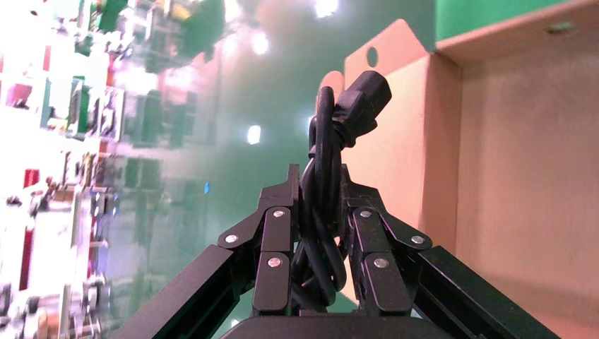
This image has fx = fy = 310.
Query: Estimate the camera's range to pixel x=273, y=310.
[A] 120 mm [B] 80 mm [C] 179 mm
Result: [B]
